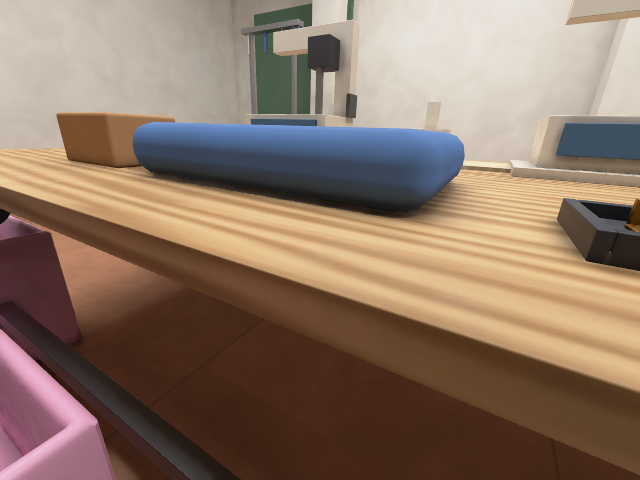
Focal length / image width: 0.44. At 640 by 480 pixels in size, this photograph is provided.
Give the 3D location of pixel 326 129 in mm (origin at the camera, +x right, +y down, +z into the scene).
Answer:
(10, -173, 457)

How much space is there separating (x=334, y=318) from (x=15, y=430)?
0.999 metres

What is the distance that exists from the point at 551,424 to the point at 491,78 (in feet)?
14.062

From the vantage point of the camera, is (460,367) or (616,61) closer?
(460,367)

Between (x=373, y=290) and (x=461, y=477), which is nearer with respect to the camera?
(x=373, y=290)

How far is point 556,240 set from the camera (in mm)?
347

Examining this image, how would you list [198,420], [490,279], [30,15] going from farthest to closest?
[30,15]
[198,420]
[490,279]

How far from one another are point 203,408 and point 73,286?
4.248 ft

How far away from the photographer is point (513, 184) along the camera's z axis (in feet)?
2.502

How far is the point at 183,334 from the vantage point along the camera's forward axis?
52.77 inches

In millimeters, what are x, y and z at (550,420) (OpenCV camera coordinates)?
(130, 102, 165)

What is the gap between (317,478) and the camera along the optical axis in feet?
2.632

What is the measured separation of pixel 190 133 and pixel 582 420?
2.164 ft

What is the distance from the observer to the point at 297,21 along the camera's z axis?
2.945 metres

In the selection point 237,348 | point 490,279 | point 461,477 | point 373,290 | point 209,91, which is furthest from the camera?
point 209,91

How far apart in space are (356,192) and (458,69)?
4.084 metres

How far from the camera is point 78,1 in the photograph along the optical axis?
3.223 m

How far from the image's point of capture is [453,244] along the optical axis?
0.322 m

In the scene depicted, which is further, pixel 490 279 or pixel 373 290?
pixel 490 279

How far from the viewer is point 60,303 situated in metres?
1.193

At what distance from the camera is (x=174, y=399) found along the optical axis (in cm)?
101.9

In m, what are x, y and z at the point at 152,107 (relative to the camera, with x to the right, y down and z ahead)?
(-2.361, -1.868, 4.123)

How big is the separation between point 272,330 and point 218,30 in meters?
5.321
